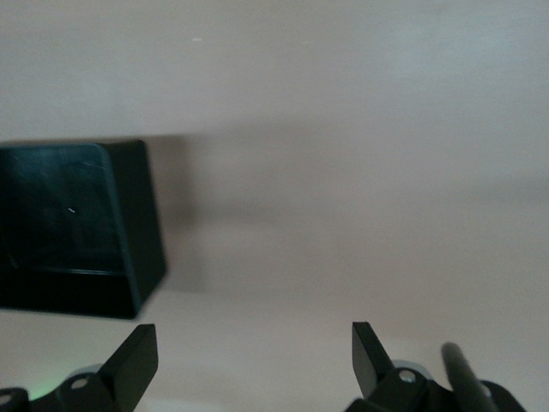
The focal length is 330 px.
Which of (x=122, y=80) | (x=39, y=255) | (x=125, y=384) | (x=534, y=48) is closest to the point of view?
(x=125, y=384)

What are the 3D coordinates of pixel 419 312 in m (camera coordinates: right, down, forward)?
(0.209, 0.152, 0.481)

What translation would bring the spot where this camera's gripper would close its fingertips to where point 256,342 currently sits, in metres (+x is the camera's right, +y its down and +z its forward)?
(-0.022, 0.167, 0.390)

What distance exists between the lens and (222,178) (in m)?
0.469

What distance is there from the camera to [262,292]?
0.519 metres

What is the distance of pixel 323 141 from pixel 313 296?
0.234 m

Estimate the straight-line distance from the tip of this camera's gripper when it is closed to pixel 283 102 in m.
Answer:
0.321

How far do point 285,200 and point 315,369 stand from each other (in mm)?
295

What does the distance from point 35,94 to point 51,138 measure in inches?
2.49

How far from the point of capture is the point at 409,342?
500 mm

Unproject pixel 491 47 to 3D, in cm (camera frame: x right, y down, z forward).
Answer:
(23.7, -17.5, 36.1)

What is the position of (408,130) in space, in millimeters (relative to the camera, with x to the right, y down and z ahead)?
(161, -95, 404)

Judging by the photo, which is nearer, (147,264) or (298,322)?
(147,264)

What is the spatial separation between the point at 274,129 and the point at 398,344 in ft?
1.218

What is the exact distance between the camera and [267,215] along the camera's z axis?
476mm

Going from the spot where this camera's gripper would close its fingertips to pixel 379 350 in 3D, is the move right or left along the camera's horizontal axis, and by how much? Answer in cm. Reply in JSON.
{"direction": "right", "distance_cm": 4.9}

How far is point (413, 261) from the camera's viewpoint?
0.458 metres

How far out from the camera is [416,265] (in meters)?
0.460

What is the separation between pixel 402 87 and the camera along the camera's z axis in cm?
39.0

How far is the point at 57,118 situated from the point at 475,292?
2.127 feet

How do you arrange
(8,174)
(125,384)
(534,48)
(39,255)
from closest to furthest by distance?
1. (125,384)
2. (534,48)
3. (8,174)
4. (39,255)

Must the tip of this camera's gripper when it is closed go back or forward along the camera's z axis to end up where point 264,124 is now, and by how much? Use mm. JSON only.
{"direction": "forward", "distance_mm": 270}

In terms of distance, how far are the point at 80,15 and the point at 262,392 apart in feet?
2.116

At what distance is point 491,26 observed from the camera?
35.5 cm

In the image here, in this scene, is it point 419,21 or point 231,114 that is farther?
point 231,114

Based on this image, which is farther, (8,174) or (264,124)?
(8,174)

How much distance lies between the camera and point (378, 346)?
12.5 cm
